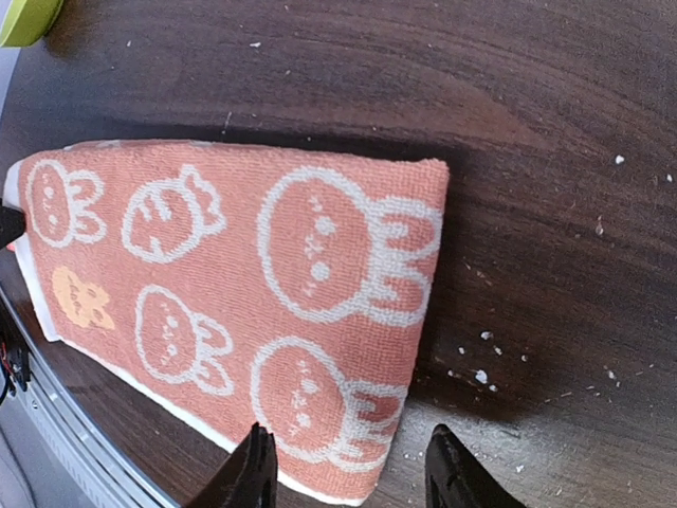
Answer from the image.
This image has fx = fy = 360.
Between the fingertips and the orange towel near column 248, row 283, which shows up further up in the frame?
the orange towel near column 248, row 283
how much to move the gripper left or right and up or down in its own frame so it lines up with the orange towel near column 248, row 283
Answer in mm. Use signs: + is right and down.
(-34, -31)
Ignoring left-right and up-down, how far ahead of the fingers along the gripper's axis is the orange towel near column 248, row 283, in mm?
40
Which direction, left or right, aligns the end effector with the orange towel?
left
